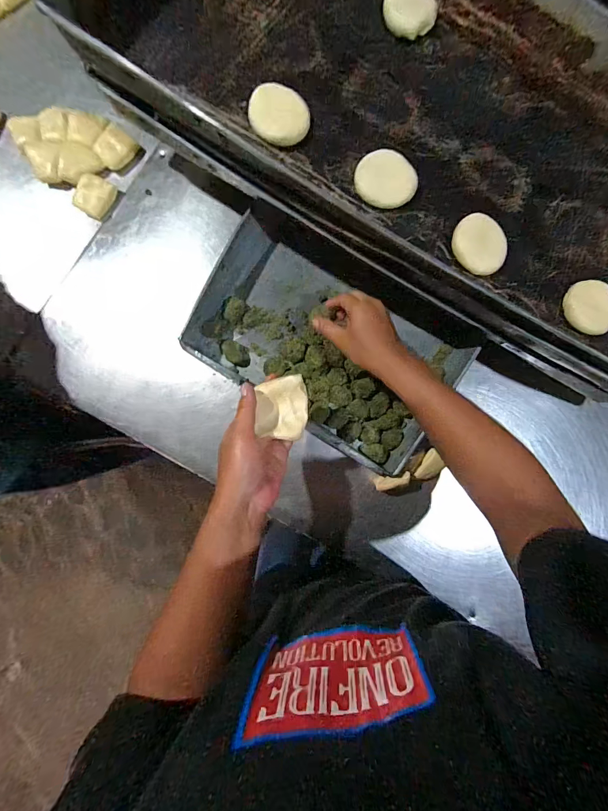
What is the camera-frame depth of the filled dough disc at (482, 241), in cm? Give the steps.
Edges: (479, 212), (479, 277)
True size parallel to the image plane ≈ 8.0 cm
Apparent size = 277 - 212 = 65 px
Focal length ≈ 360 px
Depth = focal length × true size / apparent size = 360 × 8.0 / 65 = 44.3 cm
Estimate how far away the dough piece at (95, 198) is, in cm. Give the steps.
Edges: (75, 185), (113, 208)
True size parallel to the image plane ≈ 6.6 cm
Apparent size = √((113 - 75)² + (208 - 185)²) = 44 px
Depth = focal length × true size / apparent size = 360 × 6.6 / 44 = 54.0 cm
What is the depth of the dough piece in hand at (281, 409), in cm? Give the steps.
Edges: (289, 375), (289, 443)
True size parallel to the image plane ≈ 7.9 cm
Apparent size = 443 - 375 = 68 px
Depth = focal length × true size / apparent size = 360 × 7.9 / 68 = 41.8 cm
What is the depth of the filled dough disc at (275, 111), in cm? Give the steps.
Edges: (279, 83), (279, 148)
True size parallel to the image plane ≈ 7.7 cm
Apparent size = 148 - 83 = 65 px
Depth = focal length × true size / apparent size = 360 × 7.7 / 65 = 42.6 cm
